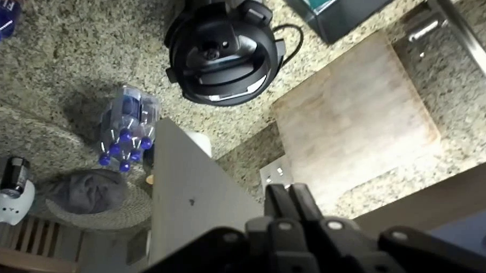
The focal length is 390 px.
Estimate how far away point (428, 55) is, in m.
0.983
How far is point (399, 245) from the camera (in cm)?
11.9
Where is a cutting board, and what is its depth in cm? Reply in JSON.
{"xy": [356, 125], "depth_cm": 100.5}
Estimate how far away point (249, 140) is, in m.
1.345
